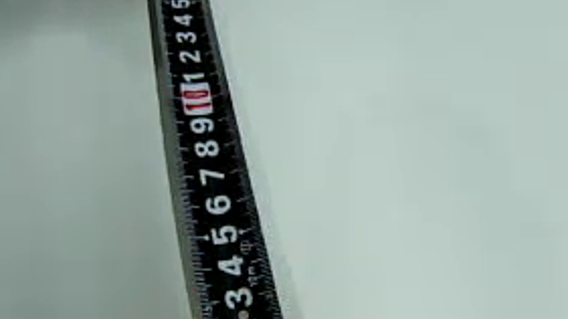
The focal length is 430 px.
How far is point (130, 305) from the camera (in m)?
0.130
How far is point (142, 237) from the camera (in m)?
0.139
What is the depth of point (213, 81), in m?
0.146
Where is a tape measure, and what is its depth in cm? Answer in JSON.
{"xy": [223, 245], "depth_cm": 12.1}
